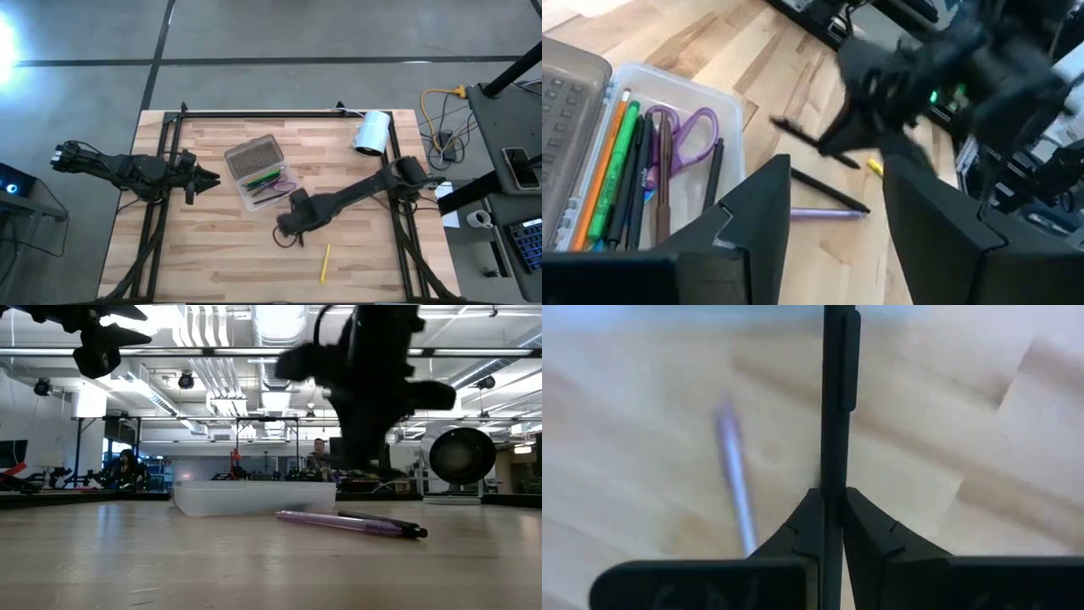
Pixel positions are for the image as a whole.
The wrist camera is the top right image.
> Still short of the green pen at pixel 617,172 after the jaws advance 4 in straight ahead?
Yes
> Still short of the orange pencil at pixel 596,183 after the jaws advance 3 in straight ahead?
Yes
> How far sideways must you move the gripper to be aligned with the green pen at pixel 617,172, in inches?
Left: 6.7 in
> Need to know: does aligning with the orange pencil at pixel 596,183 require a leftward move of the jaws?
Yes
